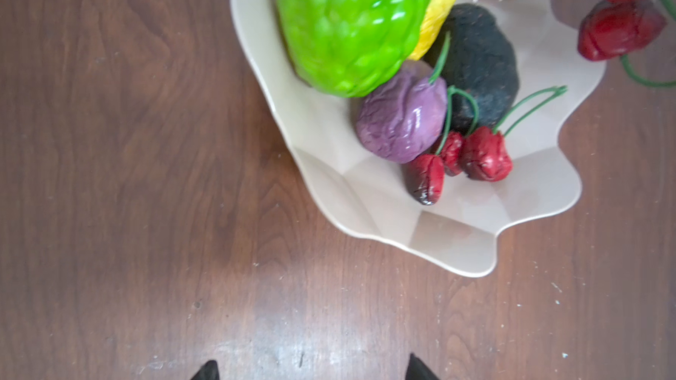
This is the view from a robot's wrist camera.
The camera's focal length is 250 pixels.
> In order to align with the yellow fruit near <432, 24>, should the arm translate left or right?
right
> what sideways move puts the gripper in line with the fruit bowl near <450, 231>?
Around 9.2 cm to the right.
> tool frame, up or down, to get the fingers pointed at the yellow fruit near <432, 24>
It's up.
